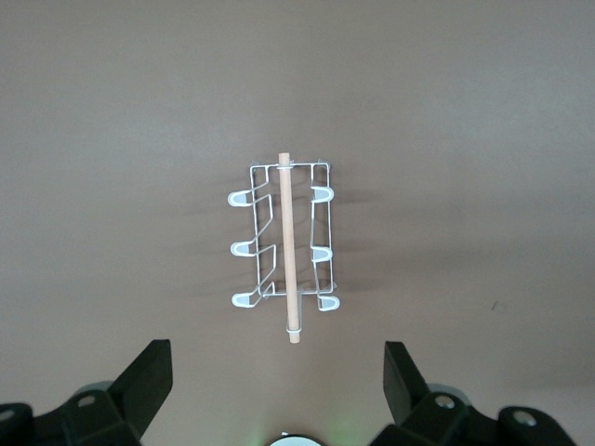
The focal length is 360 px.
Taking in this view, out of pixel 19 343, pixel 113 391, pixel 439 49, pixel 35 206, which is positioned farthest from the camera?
pixel 19 343

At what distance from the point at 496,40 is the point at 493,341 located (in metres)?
0.526

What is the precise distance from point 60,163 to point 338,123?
0.485m

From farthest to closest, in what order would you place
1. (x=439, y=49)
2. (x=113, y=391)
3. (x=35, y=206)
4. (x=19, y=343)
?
(x=19, y=343), (x=35, y=206), (x=439, y=49), (x=113, y=391)

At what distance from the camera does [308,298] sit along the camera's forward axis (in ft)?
2.161

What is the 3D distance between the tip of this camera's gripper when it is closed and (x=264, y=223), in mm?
479

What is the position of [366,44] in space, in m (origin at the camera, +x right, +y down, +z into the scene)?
(0.108, -0.298, 0.583)

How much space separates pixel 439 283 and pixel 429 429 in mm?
598

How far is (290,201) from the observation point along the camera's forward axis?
453mm

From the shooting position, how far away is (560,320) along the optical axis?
25.96 inches

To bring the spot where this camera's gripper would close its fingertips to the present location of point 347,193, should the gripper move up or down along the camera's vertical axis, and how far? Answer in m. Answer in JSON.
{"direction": "up", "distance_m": 0.120}

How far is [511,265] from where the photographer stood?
2.108ft

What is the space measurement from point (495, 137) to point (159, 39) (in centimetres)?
58.2

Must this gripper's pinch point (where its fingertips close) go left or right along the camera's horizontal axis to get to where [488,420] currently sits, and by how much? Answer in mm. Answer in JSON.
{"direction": "right", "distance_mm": 64}

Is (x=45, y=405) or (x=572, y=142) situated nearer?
(x=572, y=142)

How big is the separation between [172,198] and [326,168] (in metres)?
0.274

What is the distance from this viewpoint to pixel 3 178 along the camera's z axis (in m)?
0.627

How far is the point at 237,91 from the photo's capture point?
59.8cm

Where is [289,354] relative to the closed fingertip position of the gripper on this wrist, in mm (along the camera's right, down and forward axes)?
(-10, 178, 514)

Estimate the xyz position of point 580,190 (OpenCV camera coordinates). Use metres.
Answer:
(0.485, -0.064, 0.618)

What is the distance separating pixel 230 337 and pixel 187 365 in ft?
0.336

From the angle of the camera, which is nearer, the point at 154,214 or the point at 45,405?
the point at 154,214

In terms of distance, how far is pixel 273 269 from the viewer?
64.8 cm

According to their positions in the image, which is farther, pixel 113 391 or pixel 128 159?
pixel 128 159

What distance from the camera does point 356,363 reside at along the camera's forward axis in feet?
2.230

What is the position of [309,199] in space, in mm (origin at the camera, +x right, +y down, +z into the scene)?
(15, -48, 626)

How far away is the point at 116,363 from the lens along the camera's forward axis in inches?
26.99
